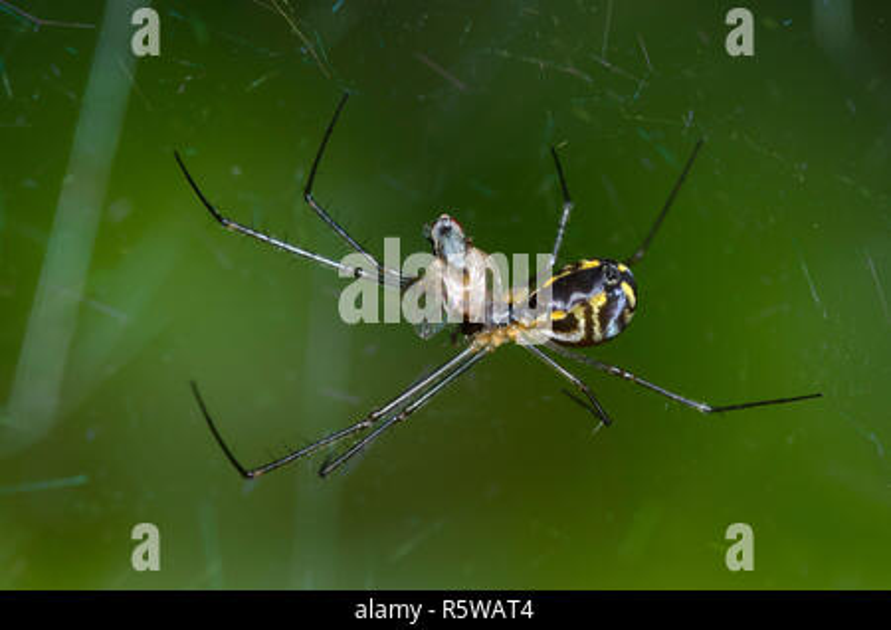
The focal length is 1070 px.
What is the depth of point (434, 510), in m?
0.052
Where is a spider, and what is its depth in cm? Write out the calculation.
Pixel: (555, 331)
Edge pixels: (193, 385), (816, 397)
Size in the image = √((816 − 193)² + (397 − 385)²) = 623 px
Real size ≈ 2.6 cm
Distance from the camera = focal length × real size ÷ size in the image = 1070 × 2.6 ÷ 623 = 4.5 cm
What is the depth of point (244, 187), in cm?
4.9
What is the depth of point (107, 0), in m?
0.045
